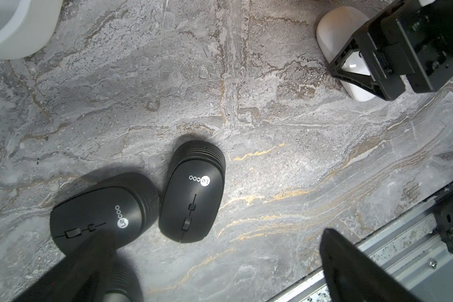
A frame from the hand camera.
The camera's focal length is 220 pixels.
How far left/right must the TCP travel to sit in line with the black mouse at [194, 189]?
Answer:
23 millimeters to the left
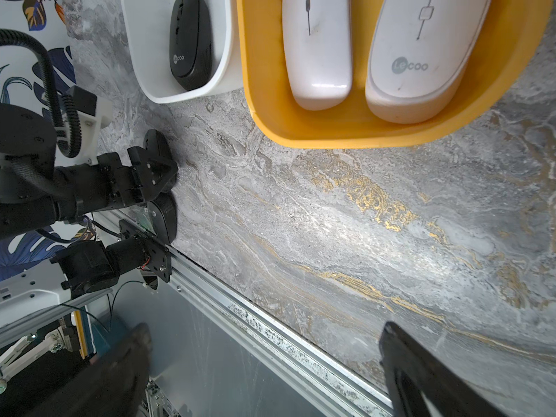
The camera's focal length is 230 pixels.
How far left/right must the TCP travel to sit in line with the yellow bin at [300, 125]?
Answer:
25 millimeters to the right
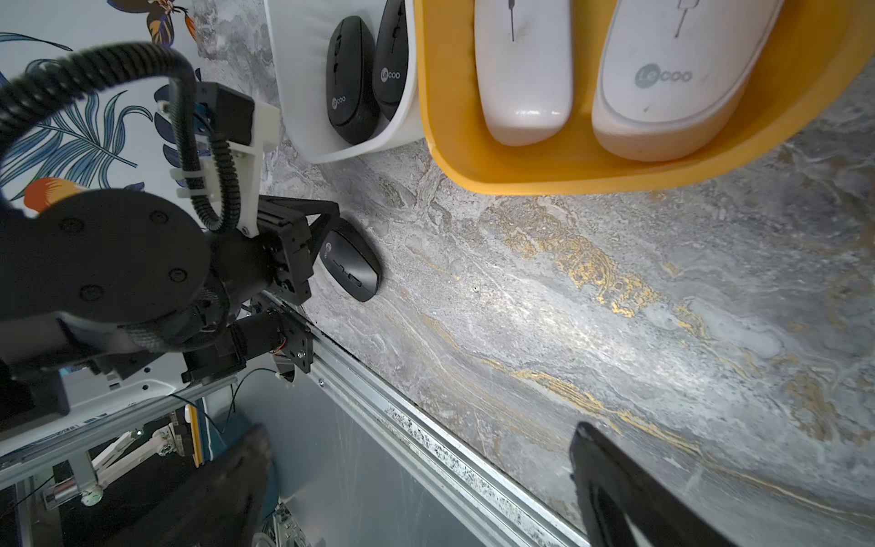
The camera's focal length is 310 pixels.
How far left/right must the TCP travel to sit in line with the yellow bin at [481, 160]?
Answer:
33 millimeters to the right
